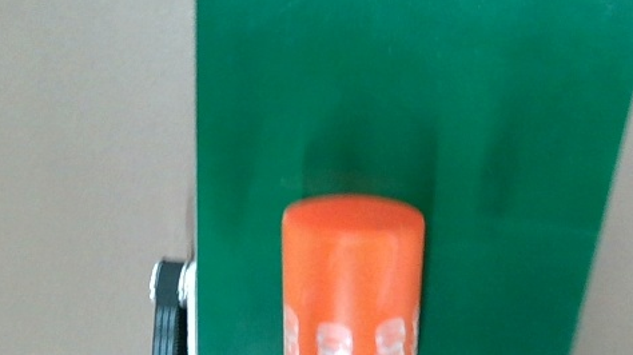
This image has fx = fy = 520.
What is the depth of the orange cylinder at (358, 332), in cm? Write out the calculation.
Real span ≈ 4.5 cm
Edges: (283, 332), (418, 332)
Span in the image = 418 − 283 = 135 px
Depth = focal length × real span ÷ span in the image = 520 × 4.5 ÷ 135 = 17.3 cm
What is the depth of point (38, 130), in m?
0.25
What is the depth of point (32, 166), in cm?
25.6
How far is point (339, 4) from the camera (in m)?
0.17
